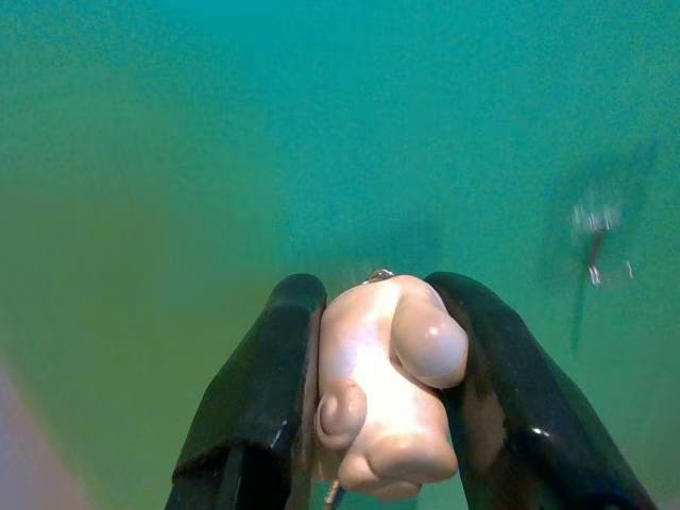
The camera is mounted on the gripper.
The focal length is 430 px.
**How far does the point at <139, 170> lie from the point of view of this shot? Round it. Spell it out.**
ten centimetres

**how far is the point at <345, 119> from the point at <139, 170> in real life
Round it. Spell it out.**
five centimetres

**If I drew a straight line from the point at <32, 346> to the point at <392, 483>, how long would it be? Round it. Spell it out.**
ten centimetres

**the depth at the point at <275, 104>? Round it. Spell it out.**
eleven centimetres

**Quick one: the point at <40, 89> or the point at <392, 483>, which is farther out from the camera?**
the point at <40, 89>

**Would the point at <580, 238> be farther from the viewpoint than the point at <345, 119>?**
yes

